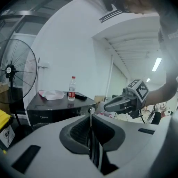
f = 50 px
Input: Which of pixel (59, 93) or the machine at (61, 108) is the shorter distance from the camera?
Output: the machine at (61, 108)
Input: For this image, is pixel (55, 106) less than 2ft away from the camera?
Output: yep
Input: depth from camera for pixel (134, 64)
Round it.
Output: ~7ft
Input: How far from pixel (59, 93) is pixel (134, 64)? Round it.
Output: ~11ft
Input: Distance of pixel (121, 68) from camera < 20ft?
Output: yep
